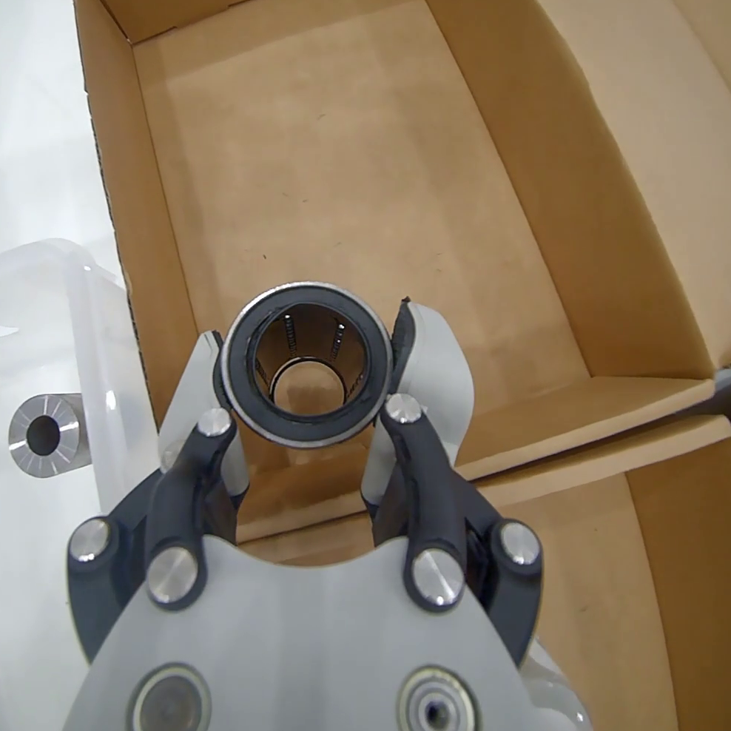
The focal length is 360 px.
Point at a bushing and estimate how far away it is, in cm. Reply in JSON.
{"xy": [46, 435], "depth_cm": 15.7}
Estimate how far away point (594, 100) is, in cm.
13.3
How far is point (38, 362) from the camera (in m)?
0.214
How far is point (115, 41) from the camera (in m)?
0.207
